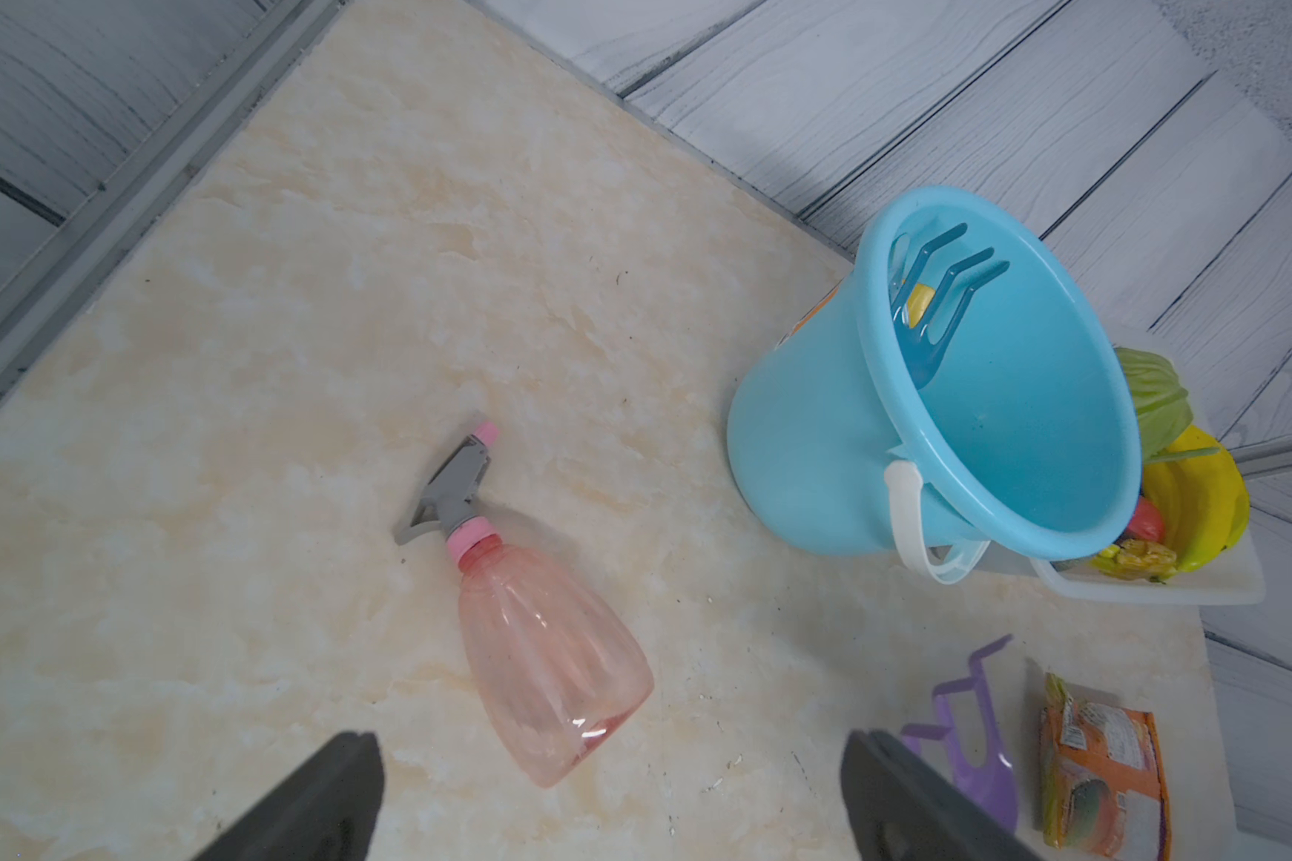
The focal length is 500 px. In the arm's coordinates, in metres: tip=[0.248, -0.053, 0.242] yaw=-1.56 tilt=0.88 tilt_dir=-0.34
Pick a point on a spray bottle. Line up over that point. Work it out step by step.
Spray bottle: pixel (546, 655)
Spot straight below the gripper: (449, 677)
Gap right in the picture ≈ 0.037 m
Gap up in the picture ≈ 0.013 m
Picture right, in the arm's axes = (cos(yaw), sin(yaw)) = (cos(-1.56), sin(-1.56)) = (0.011, -1.000)
Picture up, in the arm's axes = (-sin(yaw), cos(yaw)) = (1.000, 0.011)
Move = gap right × picture right + gap up × picture up = 0.037 × (0.011, -1.000) + 0.013 × (1.000, 0.011) = (0.013, -0.037) m
Goal = tip + move = (0.248, -0.053) + (0.013, -0.037) = (0.261, -0.090) m
Distance to move = √(0.013² + (-0.037)²) = 0.039 m
Lined up already (within 0.02 m)? 0.039 ≥ 0.02, so no
